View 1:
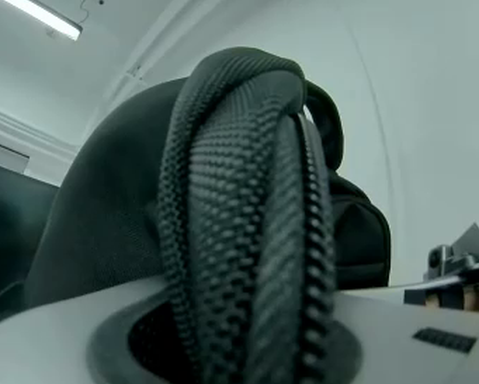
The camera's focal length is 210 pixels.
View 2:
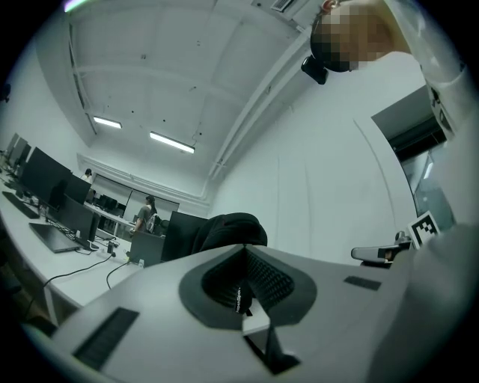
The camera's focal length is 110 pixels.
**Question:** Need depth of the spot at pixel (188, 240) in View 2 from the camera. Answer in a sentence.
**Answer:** Along the camera's viewing axis, the spot at pixel (188, 240) in View 2 is 68.6 cm out.

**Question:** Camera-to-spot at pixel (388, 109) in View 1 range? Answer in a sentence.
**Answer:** Measured from the camera, the spot at pixel (388, 109) in View 1 is 57.2 cm away.

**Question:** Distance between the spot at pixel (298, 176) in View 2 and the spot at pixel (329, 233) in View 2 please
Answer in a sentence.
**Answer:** Taking depth into account, the spot at pixel (298, 176) in View 2 and the spot at pixel (329, 233) in View 2 are 50.0 cm apart.

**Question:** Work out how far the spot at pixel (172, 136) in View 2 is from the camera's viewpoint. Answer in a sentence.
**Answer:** The camera is separated from the spot at pixel (172, 136) in View 2 by 263.8 cm.

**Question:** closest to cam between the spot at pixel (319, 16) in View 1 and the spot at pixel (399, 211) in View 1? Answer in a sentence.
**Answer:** For the spot at pixel (319, 16) in View 1 versus the spot at pixel (399, 211) in View 1, closer to the camera is the spot at pixel (399, 211) in View 1.

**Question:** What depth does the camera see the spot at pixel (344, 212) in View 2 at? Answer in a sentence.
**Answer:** Looking through the camera, the spot at pixel (344, 212) in View 2 is about 48.1 cm away.

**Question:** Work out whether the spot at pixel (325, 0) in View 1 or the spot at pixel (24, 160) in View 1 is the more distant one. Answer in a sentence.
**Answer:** Looking at the spot at pixel (325, 0) in View 1 and the spot at pixel (24, 160) in View 1, the one further back is the spot at pixel (24, 160) in View 1.

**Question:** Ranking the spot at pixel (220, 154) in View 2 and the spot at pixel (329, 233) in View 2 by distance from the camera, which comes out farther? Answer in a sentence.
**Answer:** Between the spot at pixel (220, 154) in View 2 and the spot at pixel (329, 233) in View 2, the object deeper in the scene is the spot at pixel (220, 154) in View 2.

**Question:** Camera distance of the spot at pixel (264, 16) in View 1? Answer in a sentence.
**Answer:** The camera sees the spot at pixel (264, 16) in View 1 at a depth of 118.3 cm.

